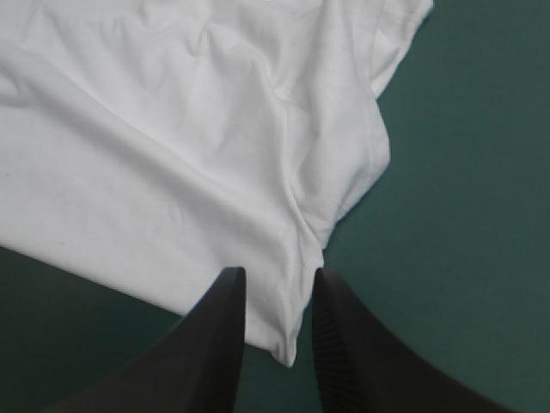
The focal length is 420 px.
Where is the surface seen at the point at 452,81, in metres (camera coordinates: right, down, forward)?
(0.135, -0.079, 0.323)

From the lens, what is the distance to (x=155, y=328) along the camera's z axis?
0.990 ft

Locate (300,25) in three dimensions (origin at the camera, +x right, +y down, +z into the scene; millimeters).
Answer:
(22, -131, 348)

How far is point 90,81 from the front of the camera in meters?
0.357

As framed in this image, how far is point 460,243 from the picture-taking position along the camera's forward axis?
29.3cm

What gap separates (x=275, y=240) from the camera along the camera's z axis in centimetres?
29.3

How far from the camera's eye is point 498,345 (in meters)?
0.275

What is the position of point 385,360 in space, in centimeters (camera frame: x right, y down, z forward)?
(2.0, 3.0, 7.5)

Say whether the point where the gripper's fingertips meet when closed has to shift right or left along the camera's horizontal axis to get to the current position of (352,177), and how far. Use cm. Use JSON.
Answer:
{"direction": "right", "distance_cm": 5.1}

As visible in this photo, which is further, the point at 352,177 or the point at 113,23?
the point at 113,23

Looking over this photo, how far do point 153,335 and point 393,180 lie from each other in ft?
0.668

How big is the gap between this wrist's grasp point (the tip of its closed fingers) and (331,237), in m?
0.186

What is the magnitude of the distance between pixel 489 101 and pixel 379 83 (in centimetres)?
8.0

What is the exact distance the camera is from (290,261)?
0.941 ft

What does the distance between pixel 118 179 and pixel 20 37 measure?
0.543 ft

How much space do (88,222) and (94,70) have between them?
12.9cm

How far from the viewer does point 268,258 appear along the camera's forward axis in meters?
0.294

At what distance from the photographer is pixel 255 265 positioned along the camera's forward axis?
29.6 centimetres

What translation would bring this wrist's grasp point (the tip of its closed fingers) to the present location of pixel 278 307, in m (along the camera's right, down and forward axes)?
(0.001, 0.048, 0.160)

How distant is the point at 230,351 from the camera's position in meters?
0.094

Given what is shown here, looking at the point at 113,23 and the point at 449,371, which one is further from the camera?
the point at 113,23

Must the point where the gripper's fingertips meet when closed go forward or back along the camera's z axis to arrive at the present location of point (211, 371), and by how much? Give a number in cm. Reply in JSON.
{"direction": "back", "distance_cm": 5.2}

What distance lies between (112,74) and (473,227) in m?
0.304

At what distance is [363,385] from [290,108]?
0.277 meters

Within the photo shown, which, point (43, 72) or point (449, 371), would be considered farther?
point (43, 72)
